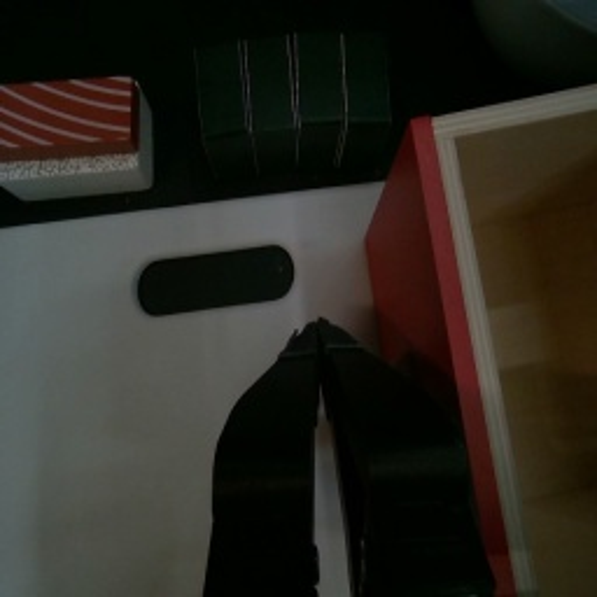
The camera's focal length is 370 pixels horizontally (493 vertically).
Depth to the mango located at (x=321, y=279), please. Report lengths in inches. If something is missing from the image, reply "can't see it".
can't see it
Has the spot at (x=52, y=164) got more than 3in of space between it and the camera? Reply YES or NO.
YES
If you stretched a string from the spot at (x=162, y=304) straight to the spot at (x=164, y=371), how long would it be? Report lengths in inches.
1.1
